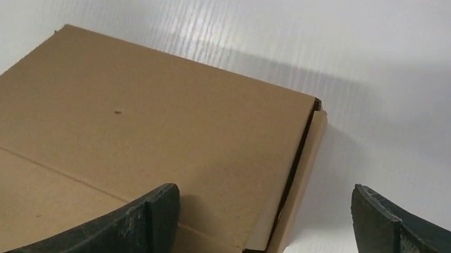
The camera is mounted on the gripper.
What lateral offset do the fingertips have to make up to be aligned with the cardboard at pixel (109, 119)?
Roughly 0.082 m left.
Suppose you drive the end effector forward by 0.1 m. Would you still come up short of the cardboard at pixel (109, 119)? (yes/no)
No.
